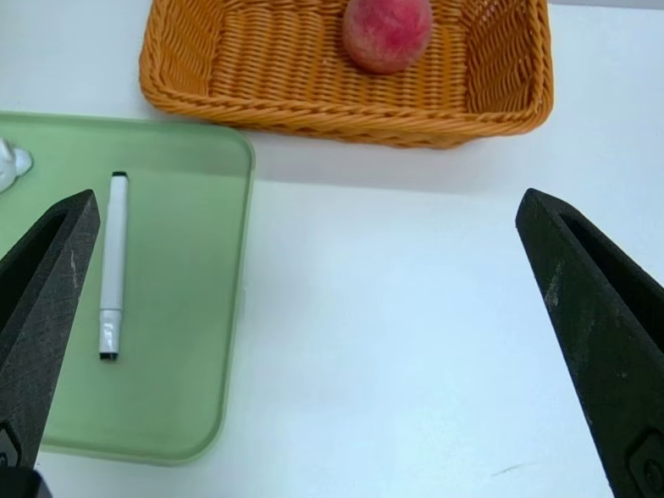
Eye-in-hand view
| camera depth of the bench at pixel (432, 346) | 42 centimeters. |
| camera range to the point at (18, 36) | 49 centimeters. |
| the point at (204, 488) range from camera | 37 centimeters. |
| the point at (159, 436) depth | 38 centimeters. |
| range to the point at (451, 265) | 44 centimeters. |
| the point at (59, 80) distance from the bench at pixel (432, 346) | 40 centimeters. |
| camera range to the point at (192, 58) | 45 centimeters. |
| the point at (564, 474) or the point at (59, 80) farther away | The point at (59, 80). |
